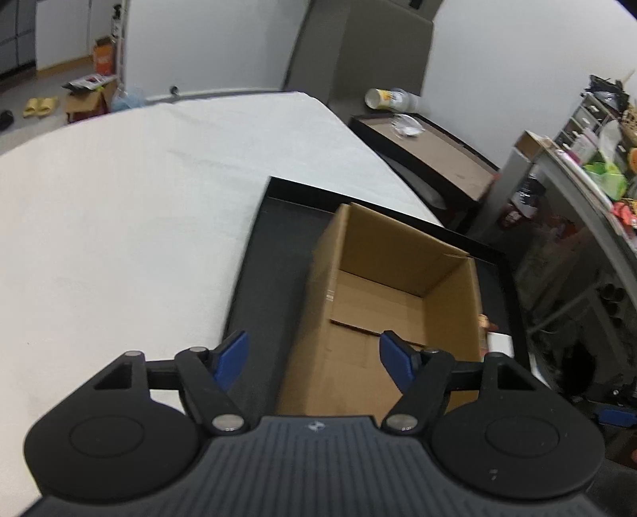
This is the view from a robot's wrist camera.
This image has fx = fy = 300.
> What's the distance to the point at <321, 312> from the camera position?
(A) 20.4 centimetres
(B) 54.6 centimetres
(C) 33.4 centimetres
(A) 20.4 centimetres
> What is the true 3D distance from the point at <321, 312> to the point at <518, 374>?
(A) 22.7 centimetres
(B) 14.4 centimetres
(B) 14.4 centimetres
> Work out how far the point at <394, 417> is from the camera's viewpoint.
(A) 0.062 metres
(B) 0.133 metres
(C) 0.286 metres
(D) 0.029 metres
(A) 0.062 metres
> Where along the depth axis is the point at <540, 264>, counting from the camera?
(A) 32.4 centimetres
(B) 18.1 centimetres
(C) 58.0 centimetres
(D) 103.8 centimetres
(C) 58.0 centimetres
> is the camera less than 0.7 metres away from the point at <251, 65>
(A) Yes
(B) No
(B) No
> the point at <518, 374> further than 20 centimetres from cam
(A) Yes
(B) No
(B) No
